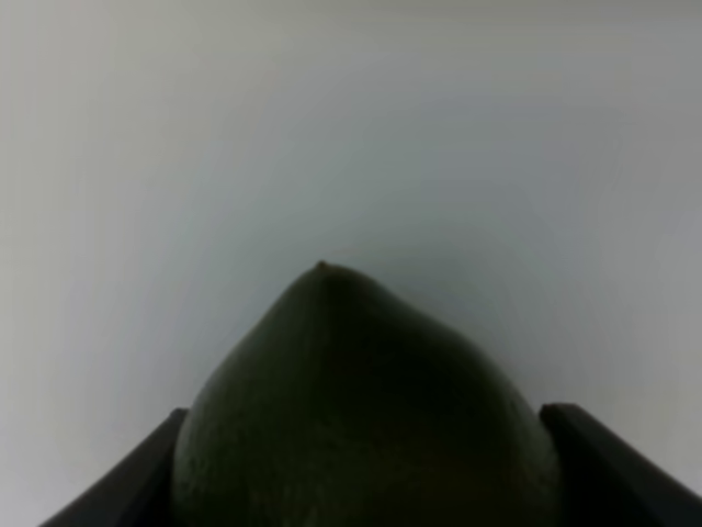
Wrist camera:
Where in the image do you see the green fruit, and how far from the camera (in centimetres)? (362, 407), 8 centimeters
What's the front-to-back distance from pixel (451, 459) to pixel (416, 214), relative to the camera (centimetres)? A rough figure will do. 8 centimeters
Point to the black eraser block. The camera can't see the black eraser block from here.
